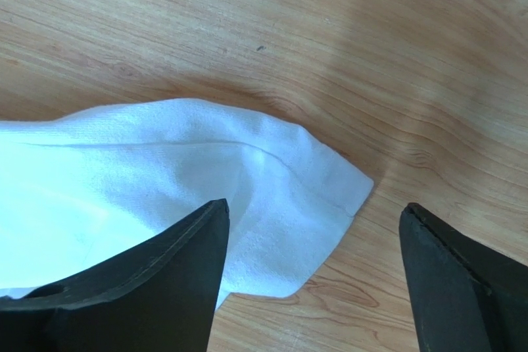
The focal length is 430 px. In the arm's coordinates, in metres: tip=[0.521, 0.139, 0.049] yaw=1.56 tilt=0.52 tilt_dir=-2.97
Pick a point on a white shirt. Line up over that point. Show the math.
White shirt: at (96, 182)
Where the gripper would land: (319, 182)
Offset right in the image ≈ -0.091 m
Offset up in the image ≈ 0.000 m
Image right, in the arm's axes = (cos(yaw), sin(yaw)) = (cos(1.56), sin(1.56)) = (0.011, 1.000)
Image up, in the arm's axes = (-sin(yaw), cos(yaw)) = (-1.000, 0.011)
Move = offset right * image right + offset up * image up = -0.091 * (0.011, 1.000) + 0.000 * (-1.000, 0.011) = (-0.001, -0.091) m
Goal = tip + move = (0.521, 0.139) + (-0.001, -0.091) = (0.520, 0.048) m
Length of the move = sqrt((-0.001)^2 + (-0.091)^2) = 0.091 m
Lined up to begin with (within 0.02 m)? 0.091 >= 0.02, so no
